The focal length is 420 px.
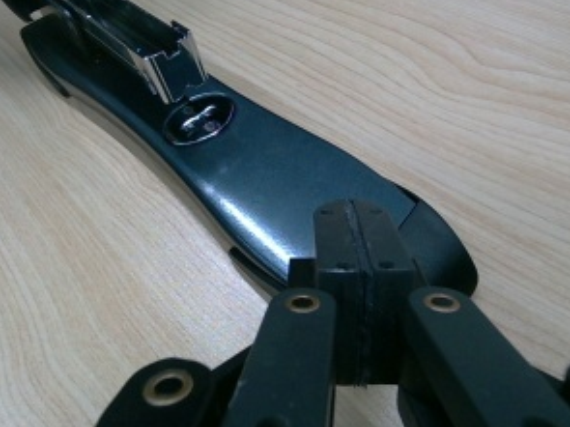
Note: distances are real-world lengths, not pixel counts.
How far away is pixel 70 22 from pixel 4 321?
0.12m

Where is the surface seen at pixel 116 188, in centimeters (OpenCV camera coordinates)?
(-6.4, -1.0, 16.6)

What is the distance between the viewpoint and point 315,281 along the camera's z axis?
0.08m

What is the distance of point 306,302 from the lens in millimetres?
71

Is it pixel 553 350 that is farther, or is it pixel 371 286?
pixel 553 350

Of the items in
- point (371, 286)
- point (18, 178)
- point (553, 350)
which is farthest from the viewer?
point (18, 178)

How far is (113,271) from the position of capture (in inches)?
5.62

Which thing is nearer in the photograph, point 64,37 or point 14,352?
point 14,352

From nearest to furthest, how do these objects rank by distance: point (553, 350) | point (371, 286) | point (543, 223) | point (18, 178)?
point (371, 286) < point (553, 350) < point (543, 223) < point (18, 178)

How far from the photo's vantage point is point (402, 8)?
0.22 meters

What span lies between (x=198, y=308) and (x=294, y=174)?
0.05 metres

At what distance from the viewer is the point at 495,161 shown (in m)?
0.15

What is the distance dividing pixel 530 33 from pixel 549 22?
0.01 meters

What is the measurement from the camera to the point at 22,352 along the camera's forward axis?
0.13 m

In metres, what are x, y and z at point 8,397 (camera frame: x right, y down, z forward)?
(-0.077, 0.051, 0.122)

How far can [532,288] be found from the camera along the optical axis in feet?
0.39

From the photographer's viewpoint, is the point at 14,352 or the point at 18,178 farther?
the point at 18,178

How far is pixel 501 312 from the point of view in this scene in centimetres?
11.5

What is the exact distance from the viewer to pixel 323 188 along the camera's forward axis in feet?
0.38

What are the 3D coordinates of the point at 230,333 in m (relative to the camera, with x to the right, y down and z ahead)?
(-0.015, 0.035, 0.124)

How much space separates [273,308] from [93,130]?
0.15 meters

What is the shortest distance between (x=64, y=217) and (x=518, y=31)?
8.45 inches

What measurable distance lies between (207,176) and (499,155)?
0.10 m
